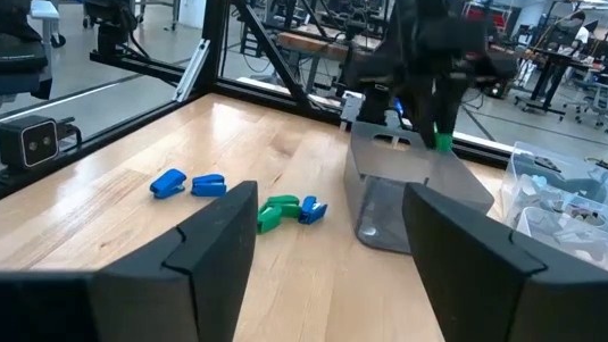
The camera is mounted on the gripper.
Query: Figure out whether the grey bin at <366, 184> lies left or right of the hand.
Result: right
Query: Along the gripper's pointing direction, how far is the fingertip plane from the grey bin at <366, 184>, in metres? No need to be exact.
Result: about 0.24m
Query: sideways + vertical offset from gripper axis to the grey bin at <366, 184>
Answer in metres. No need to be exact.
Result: right: 0.05m, down: 0.12m
